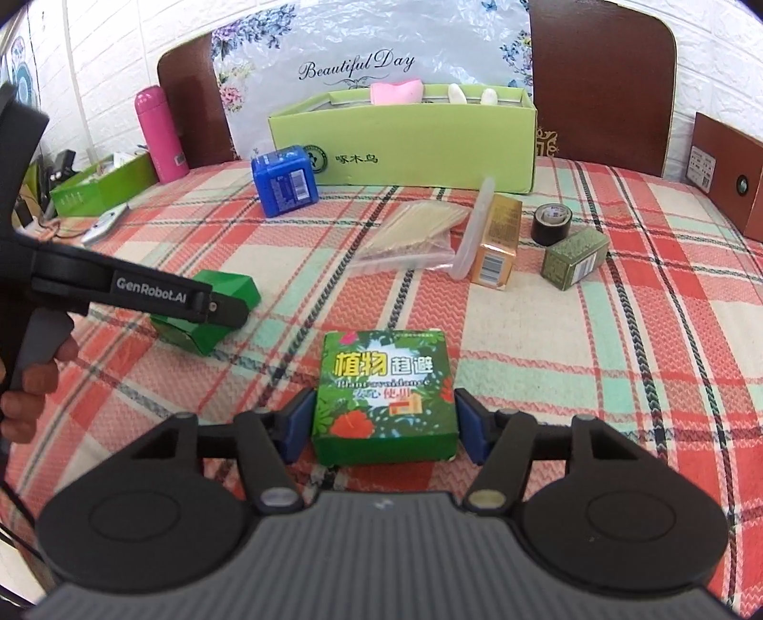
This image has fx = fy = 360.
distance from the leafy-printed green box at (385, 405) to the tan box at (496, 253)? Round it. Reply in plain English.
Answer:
The distance separating the leafy-printed green box at (385, 405) and the tan box at (496, 253) is roughly 13 centimeters.
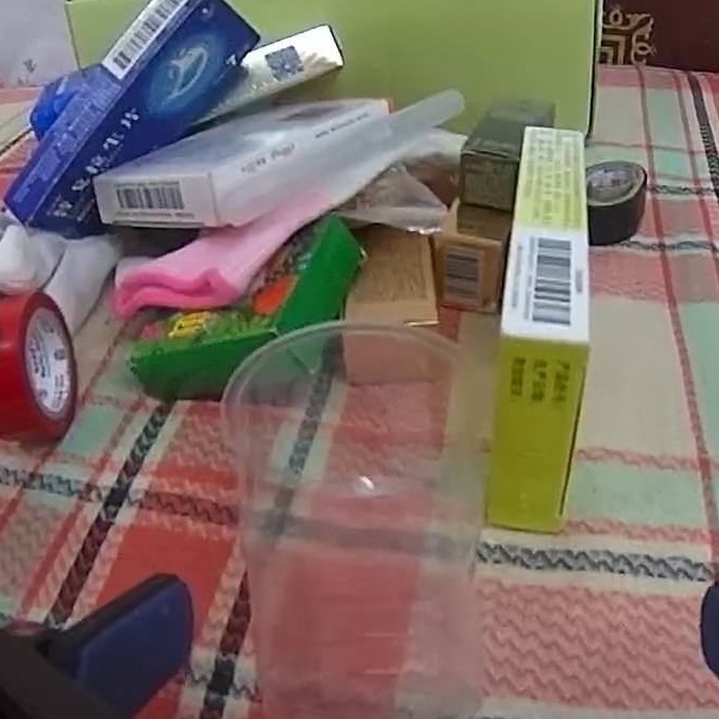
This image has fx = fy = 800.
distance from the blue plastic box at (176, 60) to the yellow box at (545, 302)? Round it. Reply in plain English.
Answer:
The distance separating the blue plastic box at (176, 60) and the yellow box at (545, 302) is roughly 18 centimeters.
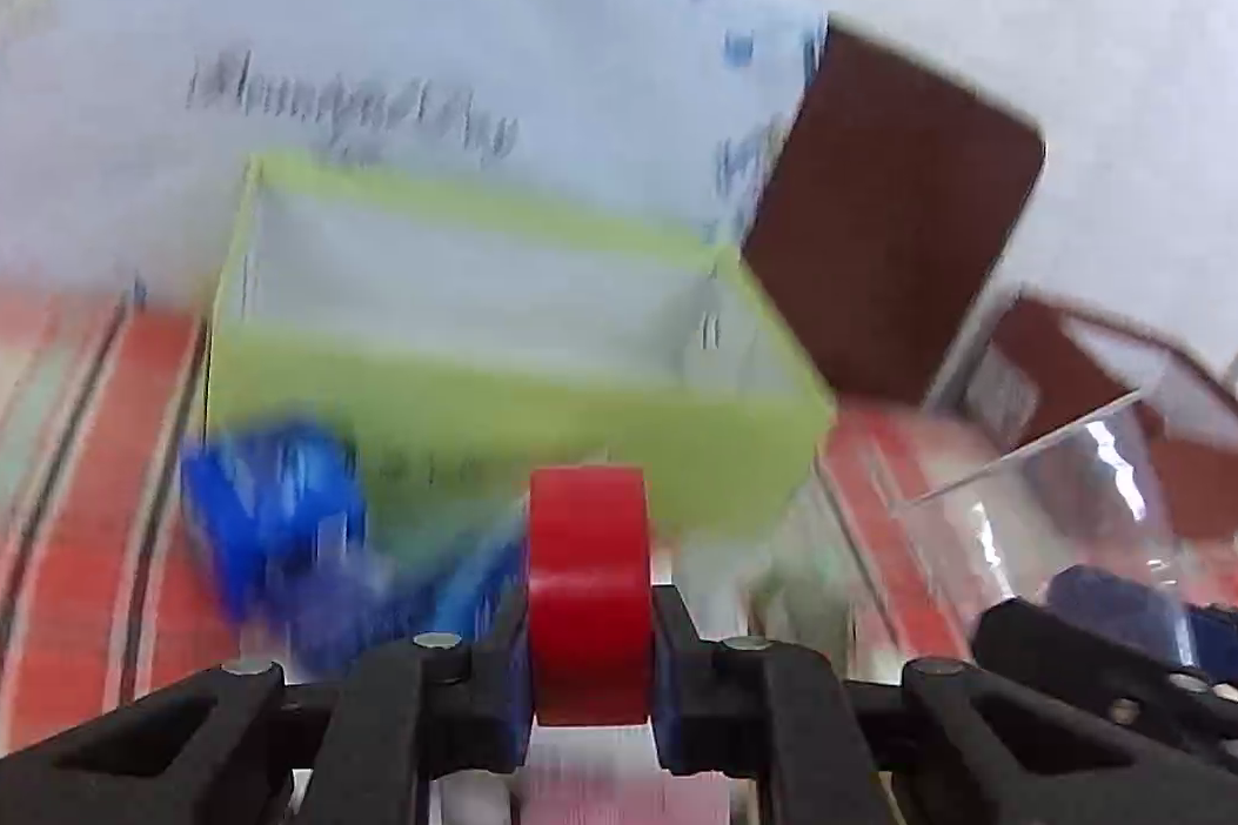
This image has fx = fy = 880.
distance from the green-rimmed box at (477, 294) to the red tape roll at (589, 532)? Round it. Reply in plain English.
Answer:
The distance separating the green-rimmed box at (477, 294) and the red tape roll at (589, 532) is roughly 38 centimeters.
